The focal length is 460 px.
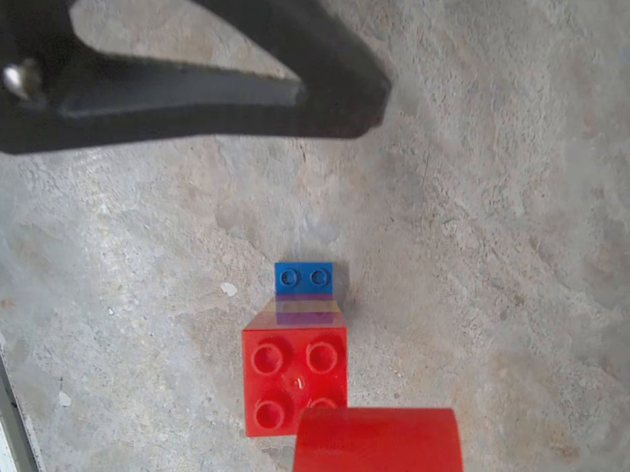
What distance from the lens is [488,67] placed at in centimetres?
27.8

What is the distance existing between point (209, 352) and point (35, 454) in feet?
0.38

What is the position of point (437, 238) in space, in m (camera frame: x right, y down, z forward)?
(0.076, 0.002, 0.275)

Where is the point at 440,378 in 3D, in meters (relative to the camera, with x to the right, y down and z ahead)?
(0.080, 0.085, 0.273)

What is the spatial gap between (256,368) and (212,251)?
149mm

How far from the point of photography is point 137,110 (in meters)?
0.10

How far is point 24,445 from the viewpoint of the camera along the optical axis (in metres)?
0.28

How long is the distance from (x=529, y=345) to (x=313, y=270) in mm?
146

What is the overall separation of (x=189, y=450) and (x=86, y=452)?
5.9 cm

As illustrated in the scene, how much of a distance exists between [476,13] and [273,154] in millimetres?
142

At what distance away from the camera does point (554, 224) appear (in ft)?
0.90

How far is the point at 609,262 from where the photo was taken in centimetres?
27.4

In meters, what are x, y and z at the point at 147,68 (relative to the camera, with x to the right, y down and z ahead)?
(-0.032, -0.030, 0.103)

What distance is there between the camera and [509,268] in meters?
0.27

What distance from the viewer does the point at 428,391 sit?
27.3 centimetres

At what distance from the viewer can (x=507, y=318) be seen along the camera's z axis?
27.3cm

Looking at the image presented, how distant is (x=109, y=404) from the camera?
0.905ft

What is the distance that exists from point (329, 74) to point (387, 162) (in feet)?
0.63
